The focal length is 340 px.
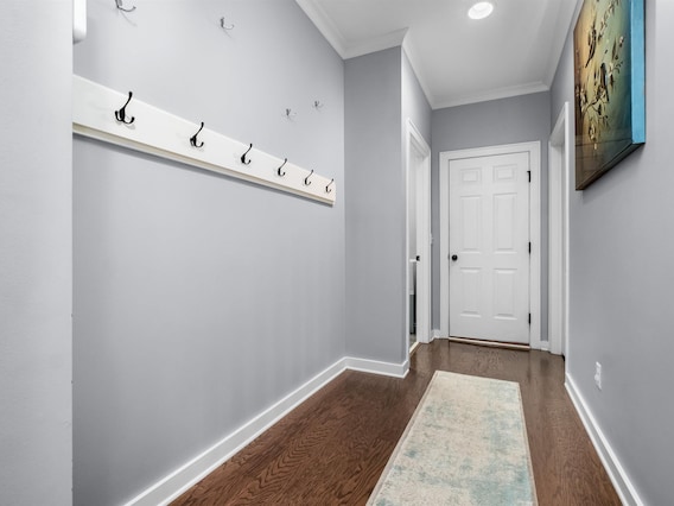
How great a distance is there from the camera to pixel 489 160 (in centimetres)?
353

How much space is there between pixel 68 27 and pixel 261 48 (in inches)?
48.3

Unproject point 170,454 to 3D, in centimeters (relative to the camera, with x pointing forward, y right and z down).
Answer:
(133, -65, 78)

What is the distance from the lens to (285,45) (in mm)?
2010

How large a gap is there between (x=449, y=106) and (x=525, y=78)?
75 cm

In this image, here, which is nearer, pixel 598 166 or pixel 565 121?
pixel 598 166

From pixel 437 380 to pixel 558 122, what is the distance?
231 centimetres

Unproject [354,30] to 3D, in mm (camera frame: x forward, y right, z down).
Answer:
(2517, 131, -1664)

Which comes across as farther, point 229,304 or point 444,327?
point 444,327

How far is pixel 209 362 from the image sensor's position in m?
1.50

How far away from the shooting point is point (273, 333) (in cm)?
191

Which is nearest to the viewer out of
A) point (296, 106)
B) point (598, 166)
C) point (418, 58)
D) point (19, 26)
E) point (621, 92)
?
point (19, 26)

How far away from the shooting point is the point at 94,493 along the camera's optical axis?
108cm

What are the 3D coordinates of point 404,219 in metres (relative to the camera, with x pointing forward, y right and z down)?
(2.65, 0.53, -0.27)

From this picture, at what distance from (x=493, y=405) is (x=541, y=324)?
164cm

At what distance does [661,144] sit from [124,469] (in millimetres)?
2072

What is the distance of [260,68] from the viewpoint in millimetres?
1801

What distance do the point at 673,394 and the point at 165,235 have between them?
177cm

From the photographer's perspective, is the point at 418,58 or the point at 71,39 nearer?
the point at 71,39

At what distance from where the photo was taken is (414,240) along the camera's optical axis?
3598 mm

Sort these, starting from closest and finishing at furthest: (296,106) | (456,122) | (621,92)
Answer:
(621,92)
(296,106)
(456,122)

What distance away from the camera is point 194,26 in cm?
141

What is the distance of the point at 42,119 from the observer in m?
0.72
